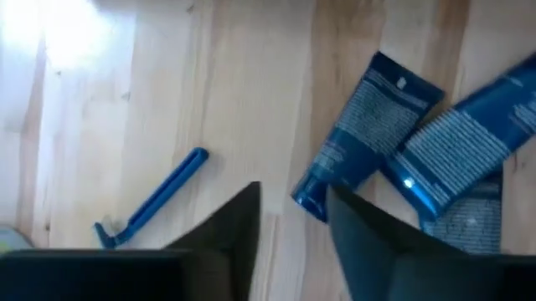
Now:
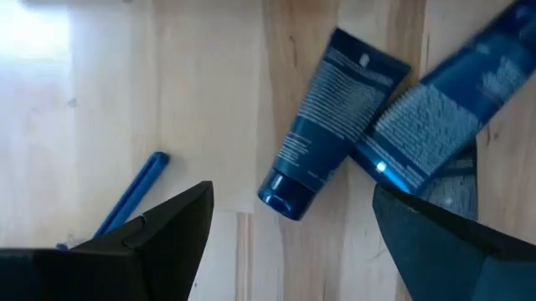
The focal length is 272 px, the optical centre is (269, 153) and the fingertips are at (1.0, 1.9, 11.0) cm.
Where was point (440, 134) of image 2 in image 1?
[469, 157]
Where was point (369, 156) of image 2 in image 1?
[398, 171]
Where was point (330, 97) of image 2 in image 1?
[367, 113]
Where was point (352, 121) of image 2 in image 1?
[385, 137]
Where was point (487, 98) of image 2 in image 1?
[518, 128]
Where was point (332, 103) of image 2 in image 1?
[369, 118]
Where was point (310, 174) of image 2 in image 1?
[343, 181]
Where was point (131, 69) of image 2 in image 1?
[183, 71]
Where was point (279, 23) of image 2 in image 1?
[325, 43]
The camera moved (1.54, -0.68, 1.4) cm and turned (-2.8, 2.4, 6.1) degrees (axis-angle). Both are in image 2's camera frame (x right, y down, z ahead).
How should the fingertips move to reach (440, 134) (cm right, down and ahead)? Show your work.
Same point in image 1: (469, 157)
Lens distortion: small, but there's too little parallax to triangulate reliably
Estimated depth ≈ 13.7 cm
Right of the camera = (x − centre x) × depth / focal length = (440 − 269) × 13.7 / 272 = 8.6 cm
Down from the camera = (y − centre y) × depth / focal length = (134 − 153) × 13.7 / 272 = -1.0 cm
From the fingertips = (right, down, depth) − fingertips = (8.6, -1.0, 13.7) − (1.0, 1.9, 11.0) = (7.6, -2.9, 2.7) cm
Between the fingers? no
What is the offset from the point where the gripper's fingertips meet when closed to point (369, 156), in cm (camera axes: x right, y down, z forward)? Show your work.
Same point in image 1: (398, 171)
Lens distortion: small
Without the rotation = (398, 171) rotated by (2.8, -2.4, -6.1) degrees = (385, 145)
Shift in x = 385 − 369 = 16 px
Pixels from centre = 385 − 269 = 116 px
Depth = (focal length × move right − pixels from centre × move ahead) / shift = (272 × 1.54 − 116 × 1.4) / 16 = (418.88 − 162.4) / 16 = 256.48 / 16 = 16.0 cm
Right of the camera = (x − centre x) × depth / focal length = (369 − 269) × 16.0 / 272 = 5.9 cm
Down from the camera = (y − centre y) × depth / focal length = (156 − 153) × 16.0 / 272 = 0.2 cm
From the fingertips = (right, down, depth) − fingertips = (5.9, 0.2, 16.0) − (1.0, 1.9, 11.0) = (4.9, -1.7, 5.0) cm
Between the fingers? no
